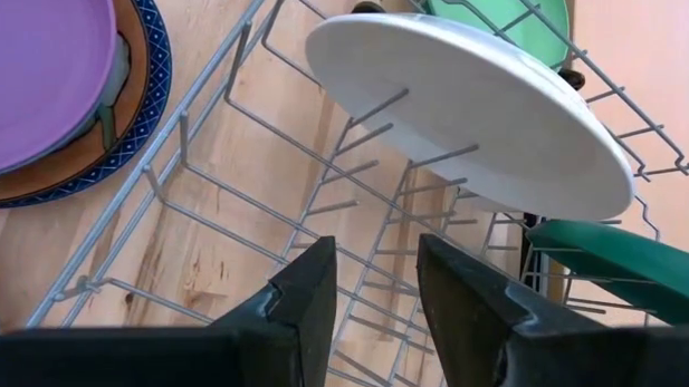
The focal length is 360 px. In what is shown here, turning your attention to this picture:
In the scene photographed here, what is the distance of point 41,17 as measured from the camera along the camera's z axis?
244 mm

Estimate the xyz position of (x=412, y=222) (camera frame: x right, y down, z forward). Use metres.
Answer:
(0.079, 0.034, 0.421)

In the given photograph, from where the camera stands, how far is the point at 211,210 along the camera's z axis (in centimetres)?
32.7

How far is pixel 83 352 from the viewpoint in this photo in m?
0.04

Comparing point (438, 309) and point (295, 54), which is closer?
point (438, 309)

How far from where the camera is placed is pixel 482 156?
1.002ft

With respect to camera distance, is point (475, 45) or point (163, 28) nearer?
point (475, 45)

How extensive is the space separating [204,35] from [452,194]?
0.33 m

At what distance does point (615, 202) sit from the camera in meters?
0.21

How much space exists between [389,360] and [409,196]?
0.18 meters

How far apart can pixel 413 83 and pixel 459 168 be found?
0.13 m

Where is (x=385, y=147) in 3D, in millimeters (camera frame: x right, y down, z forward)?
(47, -52, 417)

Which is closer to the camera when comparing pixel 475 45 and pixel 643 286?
pixel 475 45

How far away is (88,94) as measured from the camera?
0.23m

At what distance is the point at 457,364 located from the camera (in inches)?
3.13

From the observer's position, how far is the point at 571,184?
0.787ft

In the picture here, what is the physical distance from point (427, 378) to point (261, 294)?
0.40m

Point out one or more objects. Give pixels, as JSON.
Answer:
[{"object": "white plate", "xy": [468, 107]}]
